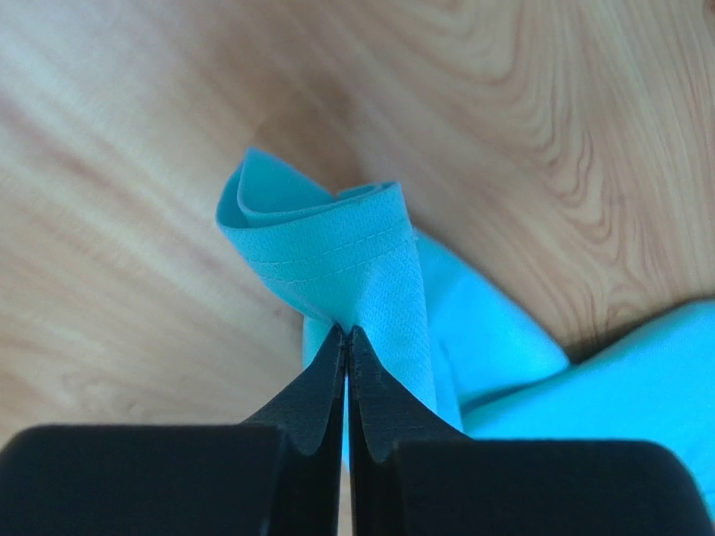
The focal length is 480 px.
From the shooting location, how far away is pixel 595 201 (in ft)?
0.696

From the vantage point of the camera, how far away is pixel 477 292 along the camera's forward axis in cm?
21.9

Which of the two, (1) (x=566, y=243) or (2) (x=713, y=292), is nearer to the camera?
(1) (x=566, y=243)

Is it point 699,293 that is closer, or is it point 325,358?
point 325,358

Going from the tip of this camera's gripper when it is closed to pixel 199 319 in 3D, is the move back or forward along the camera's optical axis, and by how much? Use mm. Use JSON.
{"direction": "forward", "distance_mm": 48}

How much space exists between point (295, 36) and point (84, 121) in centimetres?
6.9

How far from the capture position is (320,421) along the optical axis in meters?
0.077

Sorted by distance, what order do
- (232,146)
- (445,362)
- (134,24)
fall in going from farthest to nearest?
(445,362), (232,146), (134,24)

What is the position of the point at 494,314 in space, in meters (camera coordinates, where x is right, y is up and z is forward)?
(0.064, -0.022, 0.228)

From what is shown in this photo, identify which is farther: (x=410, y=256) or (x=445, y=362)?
(x=445, y=362)

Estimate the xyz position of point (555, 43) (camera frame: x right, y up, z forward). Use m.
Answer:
(0.068, 0.077, 0.167)

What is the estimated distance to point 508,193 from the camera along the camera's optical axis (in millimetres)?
199

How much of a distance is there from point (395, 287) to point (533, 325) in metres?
0.125

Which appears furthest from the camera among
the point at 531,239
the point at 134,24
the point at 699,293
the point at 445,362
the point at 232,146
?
the point at 699,293

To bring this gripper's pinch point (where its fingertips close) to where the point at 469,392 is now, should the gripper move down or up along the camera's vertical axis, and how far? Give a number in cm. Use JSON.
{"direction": "down", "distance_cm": 4.5}

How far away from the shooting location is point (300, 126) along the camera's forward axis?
162mm

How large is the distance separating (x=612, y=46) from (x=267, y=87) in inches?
4.84

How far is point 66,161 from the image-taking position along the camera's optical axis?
15.0cm

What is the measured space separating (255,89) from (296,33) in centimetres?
2.1

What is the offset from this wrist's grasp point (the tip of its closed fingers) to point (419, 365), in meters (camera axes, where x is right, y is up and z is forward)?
(0.024, -0.013, 0.015)

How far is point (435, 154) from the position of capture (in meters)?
0.181

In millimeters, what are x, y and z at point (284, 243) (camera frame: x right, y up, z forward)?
(-21, 7, 139)

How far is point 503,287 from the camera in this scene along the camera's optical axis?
0.751 feet

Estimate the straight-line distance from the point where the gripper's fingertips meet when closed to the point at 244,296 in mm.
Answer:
64

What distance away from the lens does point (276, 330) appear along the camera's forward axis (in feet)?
0.691

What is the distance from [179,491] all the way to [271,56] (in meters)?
0.142

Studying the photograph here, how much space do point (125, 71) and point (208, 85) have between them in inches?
0.93
